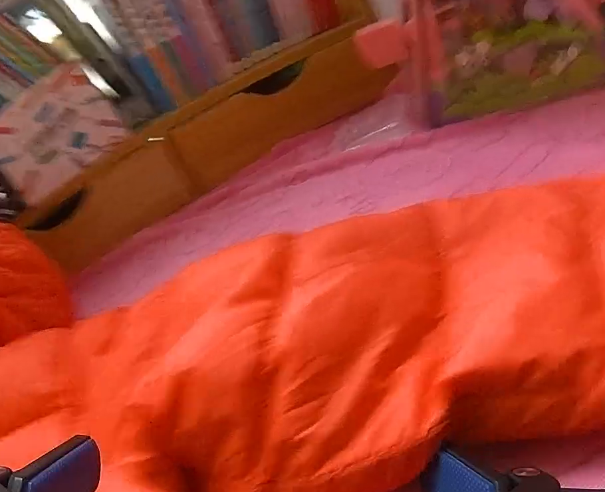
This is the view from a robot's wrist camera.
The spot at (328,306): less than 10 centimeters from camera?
nope
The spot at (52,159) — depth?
40.9 centimeters
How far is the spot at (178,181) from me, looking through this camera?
45.3 centimeters
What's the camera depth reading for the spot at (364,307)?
17.4 centimeters
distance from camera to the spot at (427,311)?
17.3 centimeters
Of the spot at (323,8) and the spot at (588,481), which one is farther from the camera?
the spot at (323,8)
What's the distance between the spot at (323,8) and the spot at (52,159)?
30.5 centimeters
